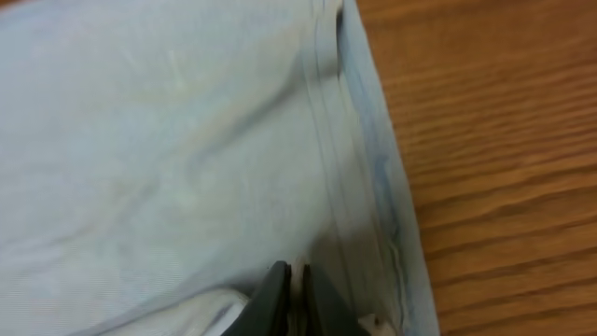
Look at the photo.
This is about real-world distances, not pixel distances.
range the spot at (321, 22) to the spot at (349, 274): 120 millimetres
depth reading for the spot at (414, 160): 133 millimetres
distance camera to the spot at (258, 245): 138 millimetres
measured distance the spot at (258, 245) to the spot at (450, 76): 116 millimetres
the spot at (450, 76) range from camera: 136 millimetres
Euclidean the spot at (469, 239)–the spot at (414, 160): 40 millimetres
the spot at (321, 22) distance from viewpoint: 149 millimetres
